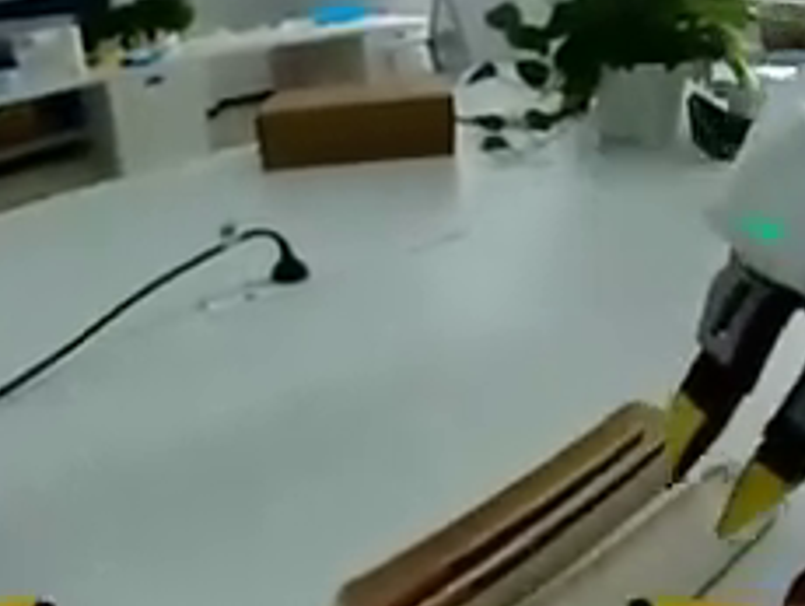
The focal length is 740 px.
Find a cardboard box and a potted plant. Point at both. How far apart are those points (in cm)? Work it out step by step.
Cardboard box: at (404, 117), depth ≈ 110.0 cm
Potted plant: at (645, 12), depth ≈ 99.2 cm
Difference across the image ≈ 38.5 cm
Depth difference = 110.0 − 99.2 = 10.8 cm
Total distance = √(difference across the image² + depth difference²) = √(38.5² + 10.8²) = 40.0 cm
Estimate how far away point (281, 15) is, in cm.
575.4
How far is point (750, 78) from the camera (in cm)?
106.2
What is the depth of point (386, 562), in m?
0.349
